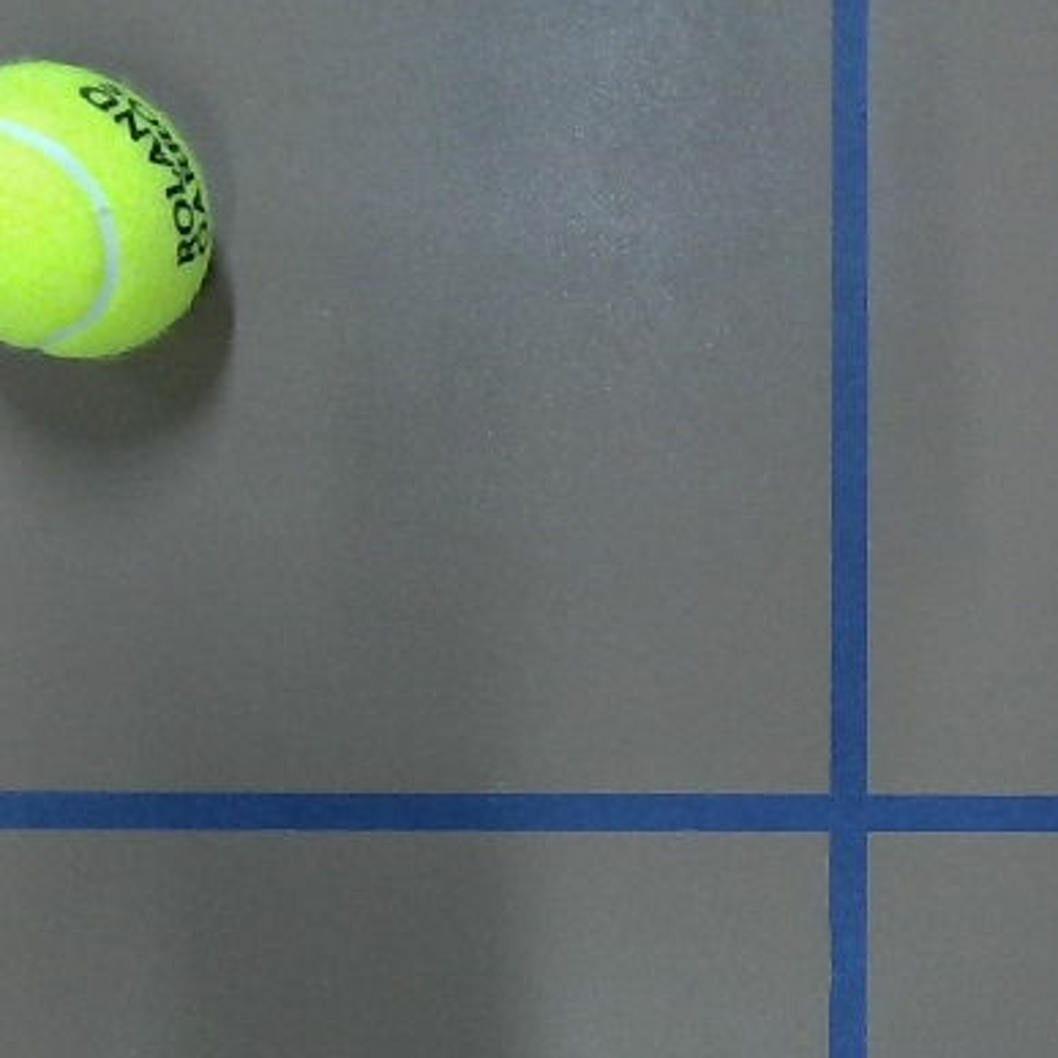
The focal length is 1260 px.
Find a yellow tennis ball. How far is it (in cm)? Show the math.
Pixel: (58, 211)
Opposite edges: (24, 347), (92, 72)
Span in pixels = √((92 − 24)² + (347 − 72)²) = 283 px
True span ≈ 6.6 cm
Depth = focal length × true span / span in pixels = 1260 × 6.6 / 283 = 29.4 cm
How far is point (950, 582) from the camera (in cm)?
34.5
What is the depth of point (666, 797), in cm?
34.0
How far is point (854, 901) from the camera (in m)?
0.341
